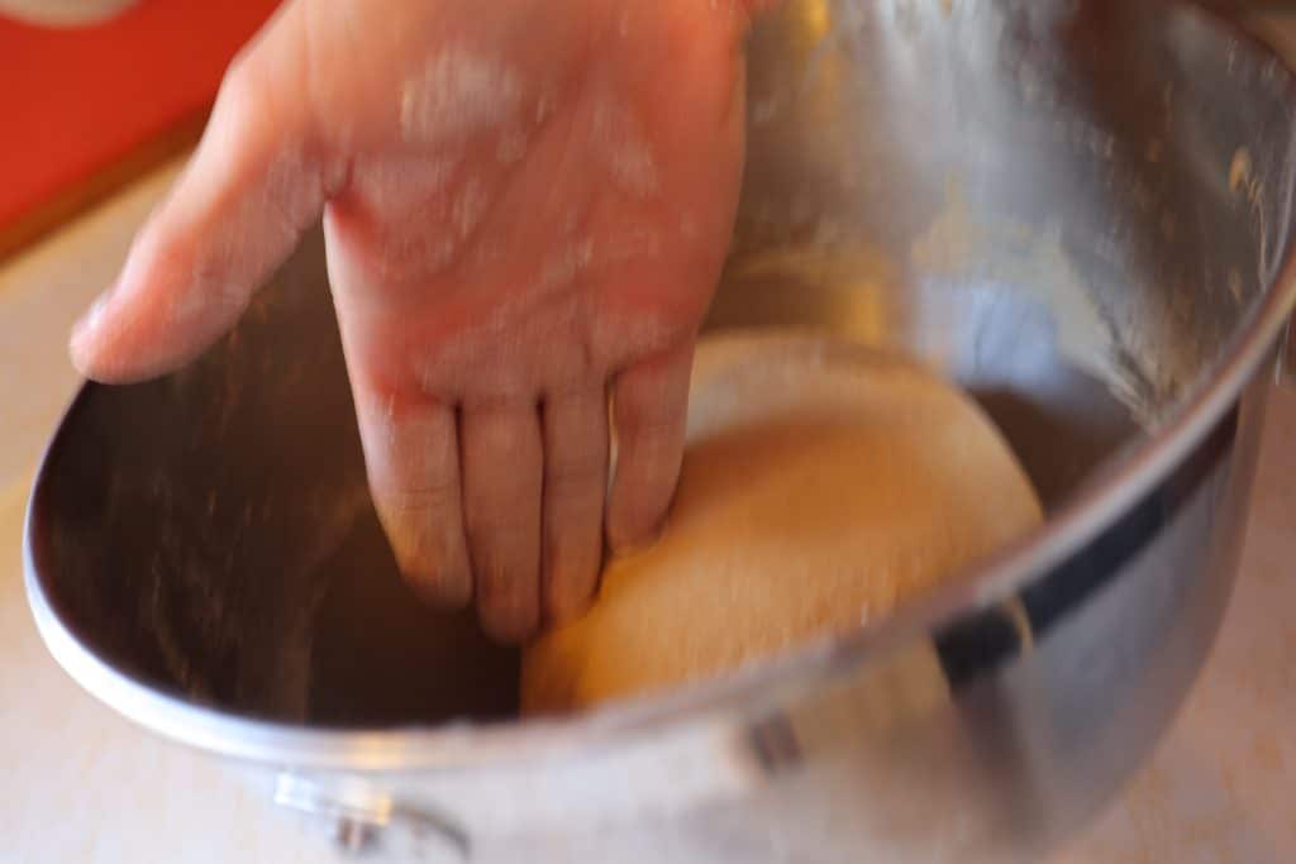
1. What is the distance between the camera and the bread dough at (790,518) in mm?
Around 615mm.
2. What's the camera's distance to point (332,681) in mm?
About 654mm.
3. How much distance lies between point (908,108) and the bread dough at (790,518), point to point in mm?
It comes to 194mm.
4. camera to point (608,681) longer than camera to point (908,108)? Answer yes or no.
no
